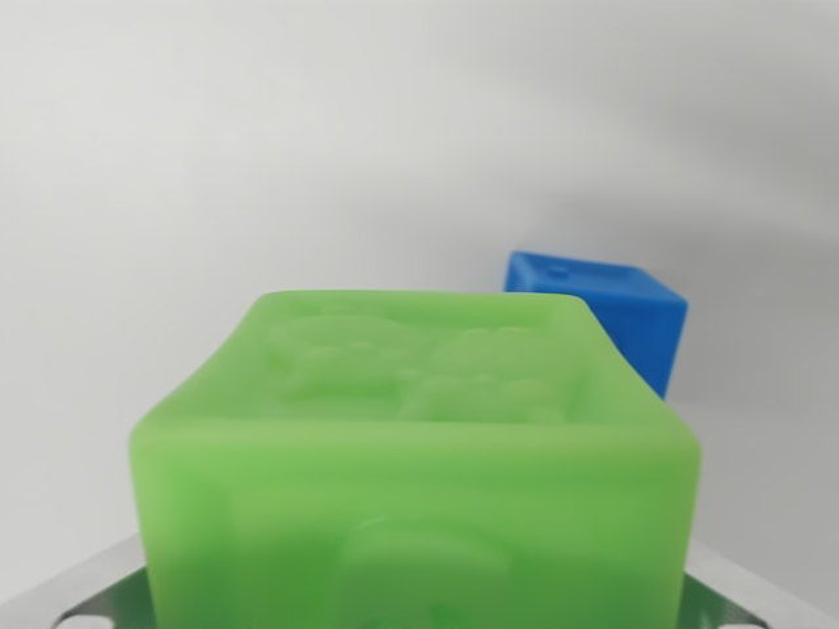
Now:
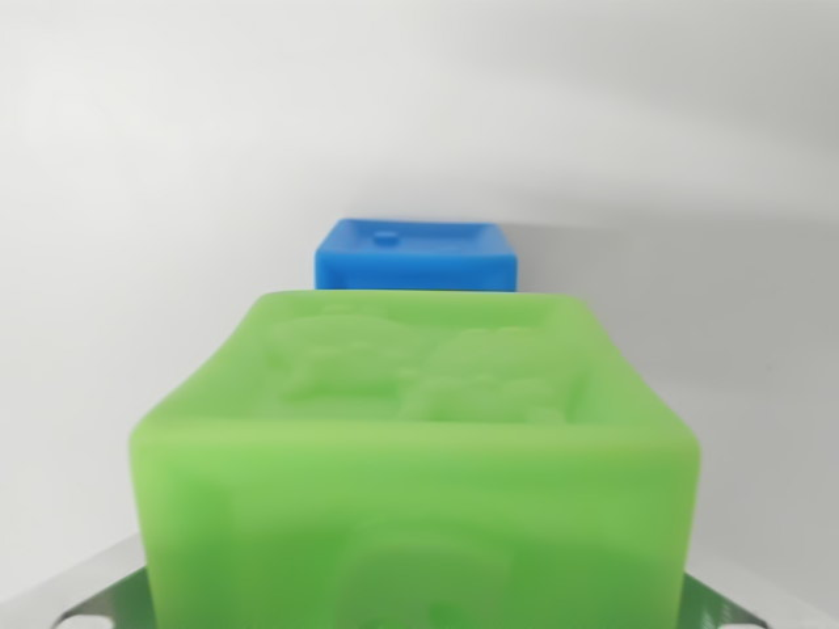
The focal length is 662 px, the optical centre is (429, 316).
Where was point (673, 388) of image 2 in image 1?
[758, 415]
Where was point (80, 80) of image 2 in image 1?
[324, 117]
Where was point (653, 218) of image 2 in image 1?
[764, 276]
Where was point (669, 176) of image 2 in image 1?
[782, 245]
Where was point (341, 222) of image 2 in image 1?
[515, 253]
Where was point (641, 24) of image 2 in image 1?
[778, 124]
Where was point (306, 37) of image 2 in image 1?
[512, 104]
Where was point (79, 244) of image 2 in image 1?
[296, 247]
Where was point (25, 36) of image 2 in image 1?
[285, 75]
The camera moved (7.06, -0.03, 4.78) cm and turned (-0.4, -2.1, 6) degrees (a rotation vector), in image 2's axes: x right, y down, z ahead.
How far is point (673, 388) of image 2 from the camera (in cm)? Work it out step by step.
Match in image 1: (758, 415)
Lens distortion: small
Corrected for the turn = (758, 415) rotated by (0.4, 2.1, -6) degrees = (797, 375)
Disparity in x = 797 - 673 = 124 px
Pixels from centre = 797 - 429 = 368 px
Depth = (focal length · move right - pixels from centre · move ahead) / disparity = (662 · 7.06 - 368 · 4.78) / 124 = (4673.72 - 1759.04) / 124 = 2914.68 / 124 = 23.5 cm
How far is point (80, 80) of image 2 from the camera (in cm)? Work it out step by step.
Match in image 1: (324, 117)
Lens distortion: small
Corrected for the turn = (324, 117) rotated by (0.4, 2.1, -6) degrees = (328, 124)
Disparity in x = 328 - 80 = 248 px
Pixels from centre = 328 - 429 = -101 px
Depth = (focal length · move right - pixels from centre · move ahead) / disparity = (662 · 7.06 - (-101) · 4.78) / 248 = (4673.72 - (-482.78)) / 248 = 5156.5 / 248 = 20.8 cm
